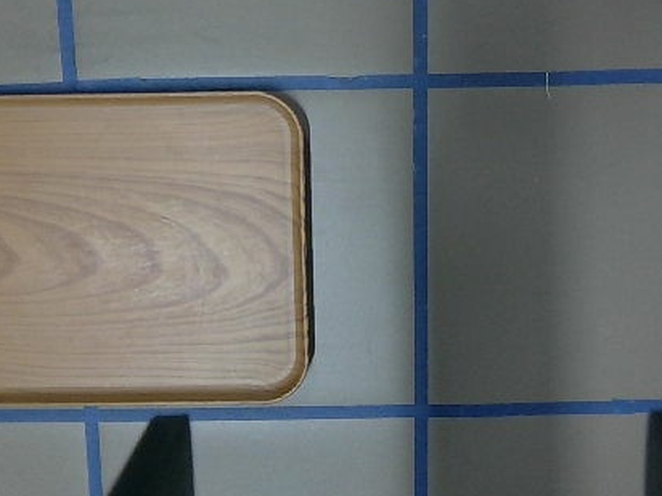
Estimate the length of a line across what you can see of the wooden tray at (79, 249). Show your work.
Real size ~ 22.3 cm
Edges: (82, 95), (86, 401)
Size in pixels = sqrt((86 - 82)**2 + (401 - 95)**2) = 306 px
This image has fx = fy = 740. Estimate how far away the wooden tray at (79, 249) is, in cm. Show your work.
Distance = focal length * real size / size in pixels = 740 * 22.3 / 306 = 53.9 cm
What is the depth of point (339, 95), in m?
0.515
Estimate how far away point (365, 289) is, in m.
0.532
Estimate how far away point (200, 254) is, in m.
0.527
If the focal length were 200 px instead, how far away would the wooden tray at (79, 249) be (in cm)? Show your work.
Distance = focal length * real size / size in pixels = 200 * 22.3 / 306 = 14.6 cm
